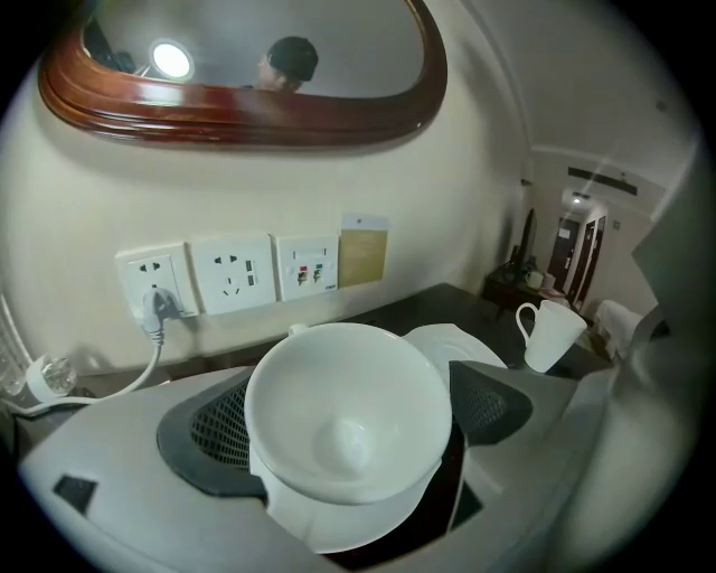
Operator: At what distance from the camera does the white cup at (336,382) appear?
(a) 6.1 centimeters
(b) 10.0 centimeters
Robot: b
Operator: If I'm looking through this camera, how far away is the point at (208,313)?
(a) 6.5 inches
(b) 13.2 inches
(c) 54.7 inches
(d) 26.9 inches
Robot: a
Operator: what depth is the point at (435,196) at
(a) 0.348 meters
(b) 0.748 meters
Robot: a
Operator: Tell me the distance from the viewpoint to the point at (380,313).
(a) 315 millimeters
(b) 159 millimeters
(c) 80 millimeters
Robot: a
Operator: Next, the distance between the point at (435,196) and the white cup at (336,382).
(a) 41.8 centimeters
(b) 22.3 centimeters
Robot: a
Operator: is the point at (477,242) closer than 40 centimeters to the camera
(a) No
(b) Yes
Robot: a
